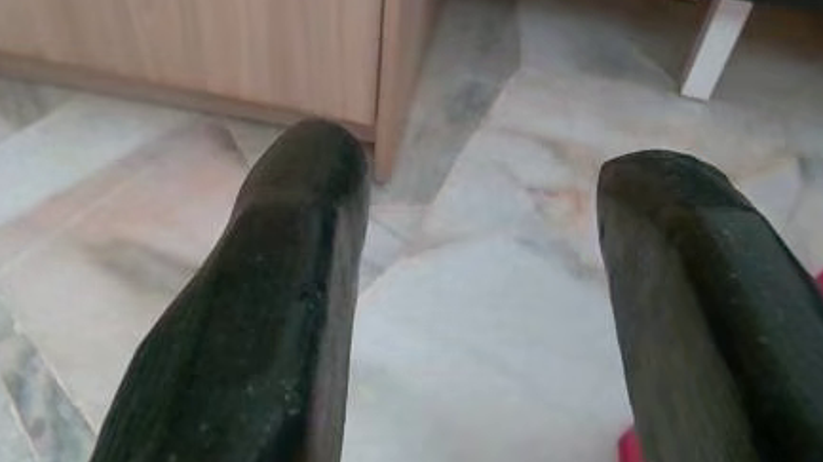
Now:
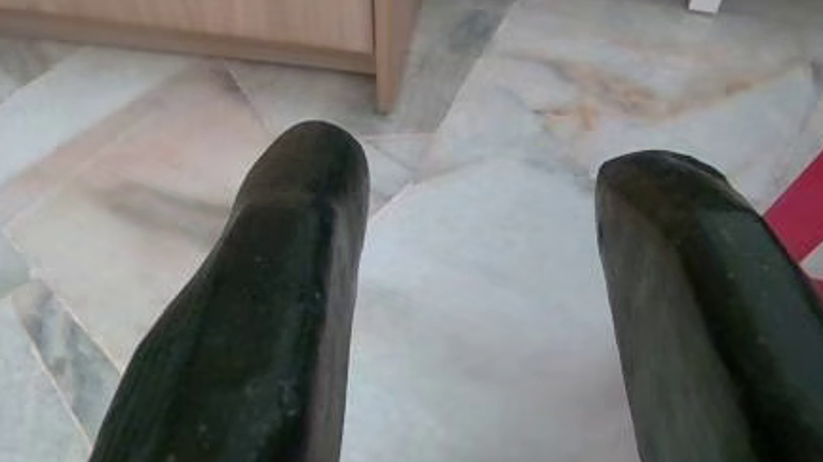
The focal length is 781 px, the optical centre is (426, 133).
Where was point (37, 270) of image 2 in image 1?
[21, 325]
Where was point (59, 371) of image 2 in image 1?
[38, 433]
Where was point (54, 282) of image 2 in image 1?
[38, 338]
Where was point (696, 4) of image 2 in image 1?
[689, 90]
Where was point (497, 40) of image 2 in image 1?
[493, 115]
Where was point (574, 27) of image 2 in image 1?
[571, 106]
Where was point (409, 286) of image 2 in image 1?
[397, 363]
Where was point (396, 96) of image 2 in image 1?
[393, 165]
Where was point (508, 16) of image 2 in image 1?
[505, 90]
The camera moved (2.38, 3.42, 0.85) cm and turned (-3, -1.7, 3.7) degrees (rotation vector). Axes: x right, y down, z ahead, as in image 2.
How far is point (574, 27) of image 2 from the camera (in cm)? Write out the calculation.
Same point in image 1: (571, 106)
Lens distortion: small
With the camera's turn undone = (571, 106) rotated by (3, 1.7, -3.7) degrees = (592, 55)
Parallax in y = 55 - 27 = 28 px
Pixels from centre = 55 - 133 = -78 px
Depth = (focal length × move down - pixels from centre × move ahead) / parallax = (781 × 3.42 - (-78) × 0.85) / 28 = (2671.02 - (-66.3)) / 28 = 2737.32 / 28 = 97.8 cm
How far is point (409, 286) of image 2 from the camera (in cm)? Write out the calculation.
Same point in image 1: (397, 363)
Lens distortion: small
With the camera's turn undone = (397, 363) rotated by (3, 1.7, -3.7) degrees = (434, 320)
Parallax in y = 320 - 286 = 34 px
Pixels from centre = 320 - 133 = 187 px
Depth = (focal length × move down - pixels from centre × move ahead) / parallax = (781 × 3.42 - 187 × 0.85) / 34 = (2671.02 - 158.95) / 34 = 2512.07 / 34 = 73.9 cm
